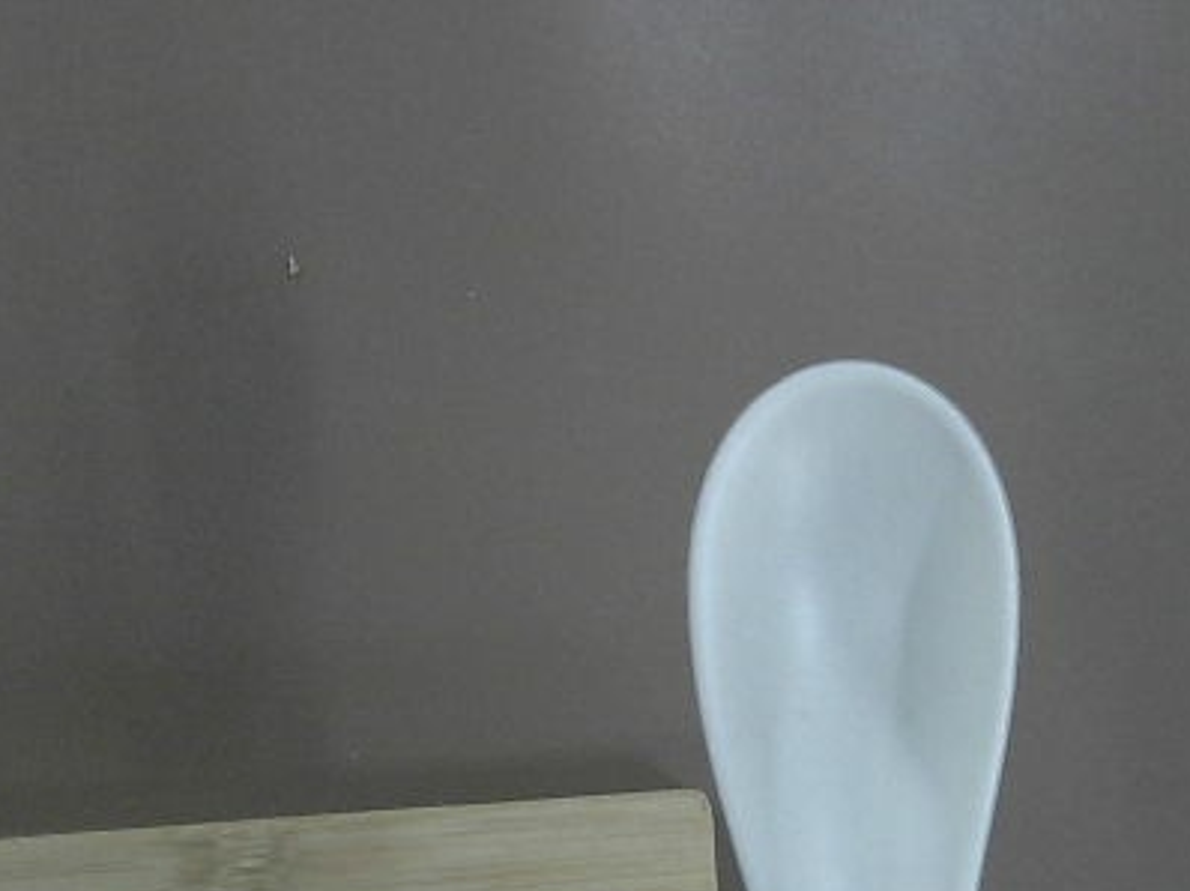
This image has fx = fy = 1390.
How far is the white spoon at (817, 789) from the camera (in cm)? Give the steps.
Real span ≈ 3.3 cm
Opposite edges: (716, 789), (997, 789)
Span in the image = 997 − 716 = 281 px
Depth = focal length × real span / span in the image = 1390 × 3.3 / 281 = 16.3 cm
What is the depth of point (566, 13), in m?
0.306
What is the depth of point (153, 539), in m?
0.263
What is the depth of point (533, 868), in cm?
25.0
